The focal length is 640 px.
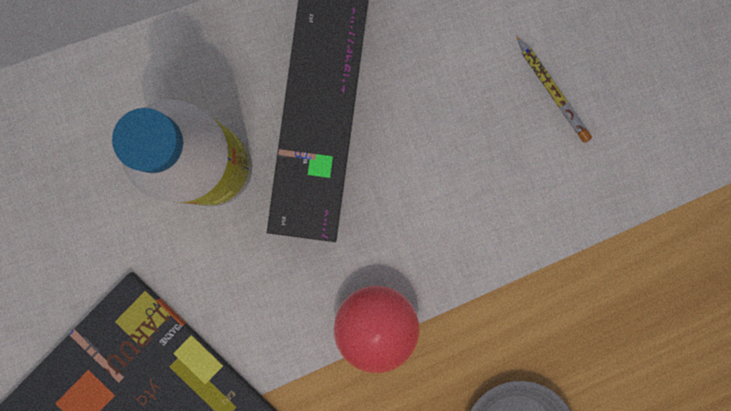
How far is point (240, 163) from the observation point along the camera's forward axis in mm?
400

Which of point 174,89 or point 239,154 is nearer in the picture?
point 239,154

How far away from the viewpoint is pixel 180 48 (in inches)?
17.73

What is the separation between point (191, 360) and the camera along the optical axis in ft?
1.426

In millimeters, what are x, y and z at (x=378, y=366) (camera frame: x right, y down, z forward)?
(8, 101, 399)

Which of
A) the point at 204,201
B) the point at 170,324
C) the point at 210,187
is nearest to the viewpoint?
the point at 210,187

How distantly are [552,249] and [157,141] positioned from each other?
28.5 cm

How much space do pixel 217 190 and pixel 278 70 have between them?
120 millimetres

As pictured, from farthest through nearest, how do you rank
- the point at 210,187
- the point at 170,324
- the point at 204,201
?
the point at 170,324 > the point at 204,201 > the point at 210,187

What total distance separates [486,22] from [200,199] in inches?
9.44

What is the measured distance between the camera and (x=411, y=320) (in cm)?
40.4

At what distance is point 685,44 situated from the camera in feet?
1.505

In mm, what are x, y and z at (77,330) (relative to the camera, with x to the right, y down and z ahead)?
(-196, 85, 434)

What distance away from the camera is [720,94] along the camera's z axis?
0.458 metres

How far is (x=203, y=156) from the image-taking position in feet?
1.087

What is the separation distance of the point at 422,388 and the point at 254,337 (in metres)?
0.124

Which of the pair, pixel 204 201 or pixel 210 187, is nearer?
pixel 210 187

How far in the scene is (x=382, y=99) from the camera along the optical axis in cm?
45.3

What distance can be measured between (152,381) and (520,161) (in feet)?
0.980

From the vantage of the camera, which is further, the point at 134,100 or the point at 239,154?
the point at 134,100

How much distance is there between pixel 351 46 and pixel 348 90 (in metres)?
0.029

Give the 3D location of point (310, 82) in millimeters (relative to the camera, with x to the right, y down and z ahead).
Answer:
(-36, -80, 414)

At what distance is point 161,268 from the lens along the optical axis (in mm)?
446
